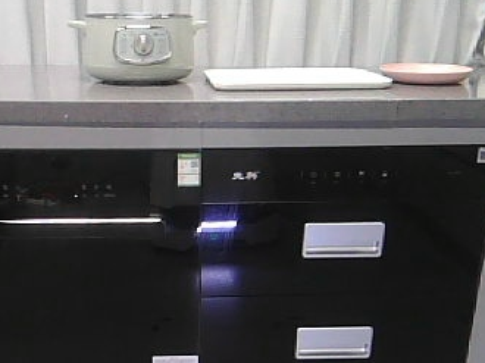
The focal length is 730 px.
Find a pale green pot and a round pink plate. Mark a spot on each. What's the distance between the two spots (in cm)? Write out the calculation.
Pale green pot: pixel (140, 46), depth ≈ 149.5 cm
Round pink plate: pixel (425, 74), depth ≈ 154.9 cm
Offset across the image ≈ 60.1 cm
Depth offset = 154.9 - 149.5 = 5.4 cm
Distance = sqrt(offset across the image^2 + depth offset^2) = sqrt(60.1^2 + 5.4^2) = 60.3 cm
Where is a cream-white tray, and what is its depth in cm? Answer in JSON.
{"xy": [300, 77], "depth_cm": 163.2}
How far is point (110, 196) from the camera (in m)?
1.43
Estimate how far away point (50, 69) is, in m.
1.81
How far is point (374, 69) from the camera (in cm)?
184.7
